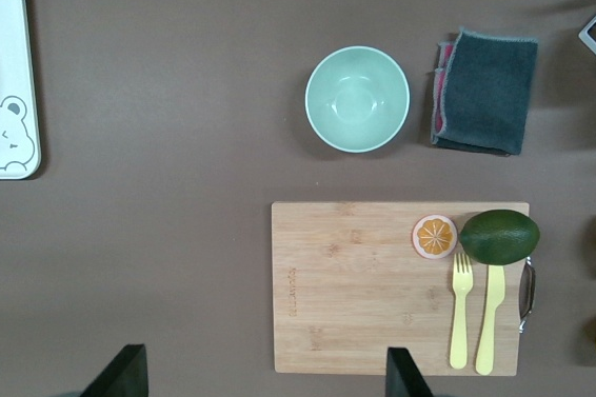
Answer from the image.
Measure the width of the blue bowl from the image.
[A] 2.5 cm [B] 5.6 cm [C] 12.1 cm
C
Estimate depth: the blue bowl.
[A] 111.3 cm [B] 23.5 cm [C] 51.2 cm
C
